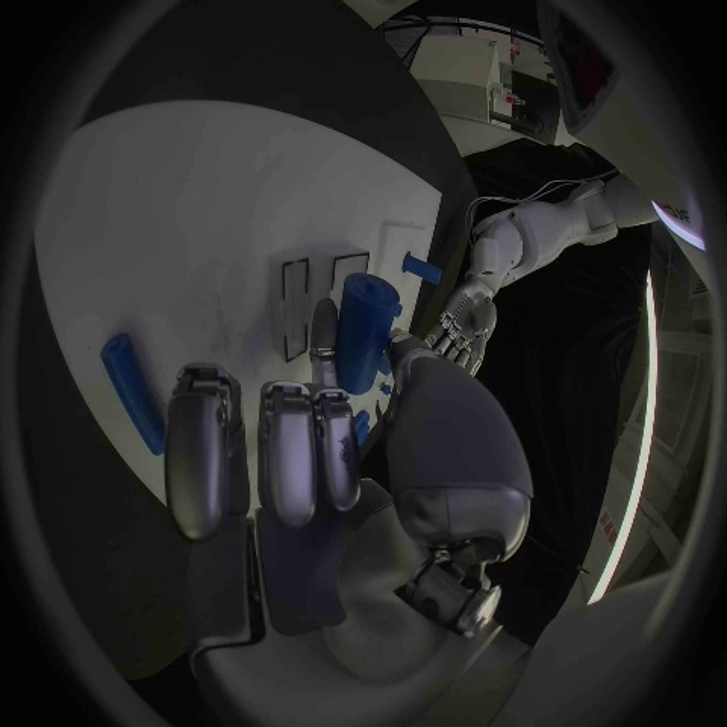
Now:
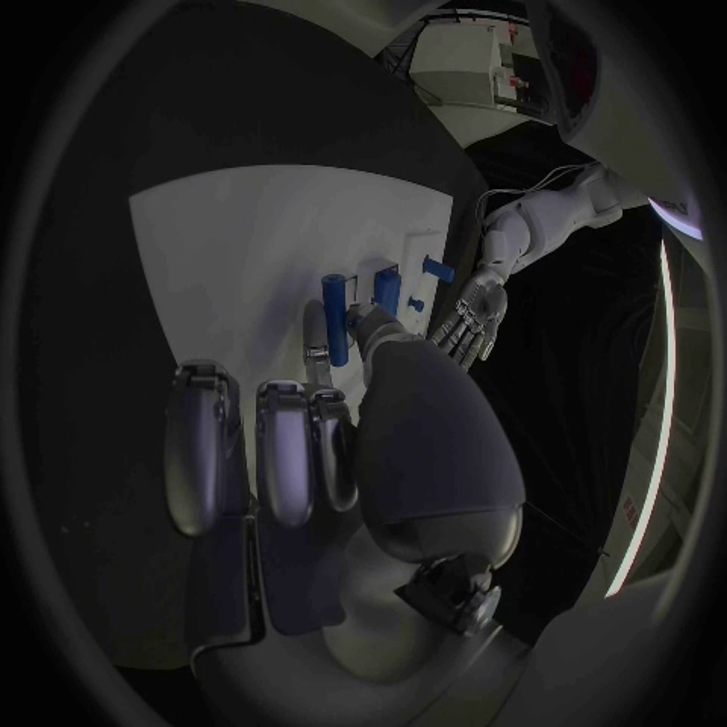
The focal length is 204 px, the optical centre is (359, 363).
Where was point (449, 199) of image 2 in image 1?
[437, 194]
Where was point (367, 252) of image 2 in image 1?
[329, 231]
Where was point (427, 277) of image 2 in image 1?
[408, 277]
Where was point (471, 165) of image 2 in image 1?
[464, 168]
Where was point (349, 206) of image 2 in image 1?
[305, 166]
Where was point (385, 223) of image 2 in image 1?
[357, 200]
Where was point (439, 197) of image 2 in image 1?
[428, 188]
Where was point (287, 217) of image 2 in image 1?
[209, 166]
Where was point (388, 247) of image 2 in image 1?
[362, 235]
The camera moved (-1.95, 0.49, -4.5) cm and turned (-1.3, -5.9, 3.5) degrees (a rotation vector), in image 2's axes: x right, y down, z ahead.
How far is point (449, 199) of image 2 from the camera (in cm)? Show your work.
Same point in image 1: (437, 194)
Lens distortion: too large to triangulate
Depth by eye ≈ 28.1 cm
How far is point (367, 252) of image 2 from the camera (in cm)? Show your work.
Same point in image 1: (329, 231)
Lens distortion: too large to triangulate
Depth by eye ≈ 18.0 cm
